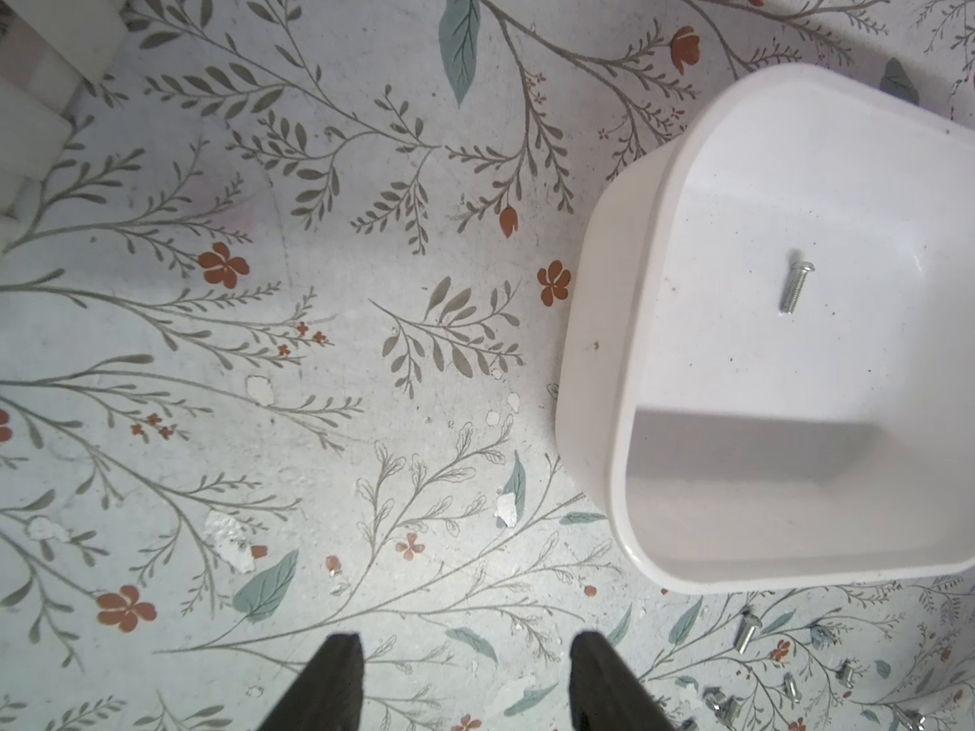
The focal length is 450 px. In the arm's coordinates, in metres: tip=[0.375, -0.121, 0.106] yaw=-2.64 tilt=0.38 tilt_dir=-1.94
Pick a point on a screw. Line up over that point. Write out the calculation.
Screw: at (803, 267)
Spot straight below the gripper: (406, 472)
Offset right in the image ≈ 0.188 m
Offset up in the image ≈ 0.079 m
Image right, in the arm's axes = (cos(yaw), sin(yaw)) = (cos(-2.64), sin(-2.64)) = (-0.877, -0.481)
Image up, in the arm's axes = (-sin(yaw), cos(yaw)) = (0.481, -0.877)
Move = offset right * image right + offset up * image up = 0.188 * (-0.877, -0.481) + 0.079 * (0.481, -0.877) = (-0.127, -0.160) m
Goal = tip + move = (0.375, -0.121) + (-0.127, -0.160) = (0.248, -0.281) m
Length of the move = sqrt((-0.127)^2 + (-0.160)^2) = 0.204 m
Lined up to begin with (within 0.02 m)? 0.204 >= 0.02, so no
